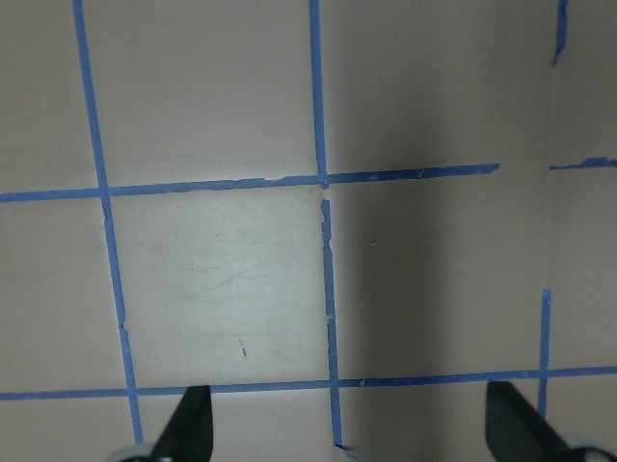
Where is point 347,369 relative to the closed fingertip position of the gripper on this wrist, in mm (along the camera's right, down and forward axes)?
(30, 102, 363)

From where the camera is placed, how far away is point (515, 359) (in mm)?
515

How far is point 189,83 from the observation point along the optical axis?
46.5 cm

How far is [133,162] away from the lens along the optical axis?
19.02 inches

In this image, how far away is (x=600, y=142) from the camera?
0.465 metres

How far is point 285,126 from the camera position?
47.1 centimetres

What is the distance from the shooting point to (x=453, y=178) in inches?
18.77

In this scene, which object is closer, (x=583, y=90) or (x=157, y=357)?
(x=583, y=90)

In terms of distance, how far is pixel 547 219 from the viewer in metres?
0.482

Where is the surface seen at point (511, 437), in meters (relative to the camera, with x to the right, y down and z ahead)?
(0.057, 0.058, 0.126)

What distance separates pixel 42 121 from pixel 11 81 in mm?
52

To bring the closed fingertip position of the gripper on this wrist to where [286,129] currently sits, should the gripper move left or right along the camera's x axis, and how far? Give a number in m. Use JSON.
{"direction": "left", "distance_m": 0.038}

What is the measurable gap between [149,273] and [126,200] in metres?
0.086

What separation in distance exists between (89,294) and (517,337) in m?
0.493

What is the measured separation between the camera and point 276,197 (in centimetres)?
48.6

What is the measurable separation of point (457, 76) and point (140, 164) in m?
0.346

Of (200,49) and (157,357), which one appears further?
(157,357)

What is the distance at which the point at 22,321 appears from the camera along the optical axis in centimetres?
52.3

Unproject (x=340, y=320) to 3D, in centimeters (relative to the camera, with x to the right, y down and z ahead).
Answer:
(3.4, 10.1, 51.2)

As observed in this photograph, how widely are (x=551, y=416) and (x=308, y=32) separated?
515mm

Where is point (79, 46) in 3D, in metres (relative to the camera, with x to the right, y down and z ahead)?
(-0.240, -0.193, 0.461)

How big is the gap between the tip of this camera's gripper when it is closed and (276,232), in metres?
0.342

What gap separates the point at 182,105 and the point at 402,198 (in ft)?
0.831

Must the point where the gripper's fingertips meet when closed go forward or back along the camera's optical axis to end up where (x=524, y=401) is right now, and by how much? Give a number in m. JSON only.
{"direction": "back", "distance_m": 0.032}

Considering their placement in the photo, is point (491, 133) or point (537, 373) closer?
point (491, 133)
